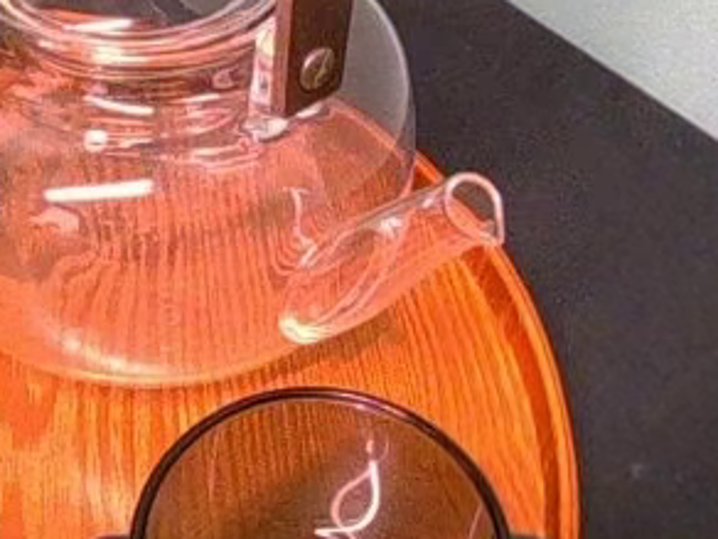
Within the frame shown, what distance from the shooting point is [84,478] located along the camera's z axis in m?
0.235

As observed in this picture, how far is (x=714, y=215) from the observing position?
0.331m

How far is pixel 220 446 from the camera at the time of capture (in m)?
0.184

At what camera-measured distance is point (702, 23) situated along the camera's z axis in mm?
356

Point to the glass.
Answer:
(325,525)

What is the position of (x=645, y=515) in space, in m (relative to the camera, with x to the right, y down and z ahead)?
(0.071, 0.062, 0.247)

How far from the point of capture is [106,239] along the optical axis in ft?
0.715

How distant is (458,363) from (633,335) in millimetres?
55

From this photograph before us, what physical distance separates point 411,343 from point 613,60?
18.0cm

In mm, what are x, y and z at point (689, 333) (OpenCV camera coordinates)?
(97, 19, 293)

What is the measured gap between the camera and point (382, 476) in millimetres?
194

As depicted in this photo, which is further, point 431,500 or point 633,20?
point 633,20

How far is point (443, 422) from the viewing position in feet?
0.845

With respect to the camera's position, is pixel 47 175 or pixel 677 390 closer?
pixel 47 175

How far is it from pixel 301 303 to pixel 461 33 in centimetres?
20.4

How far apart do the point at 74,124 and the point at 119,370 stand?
6.4cm

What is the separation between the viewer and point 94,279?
0.223m

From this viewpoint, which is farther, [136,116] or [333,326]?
[333,326]
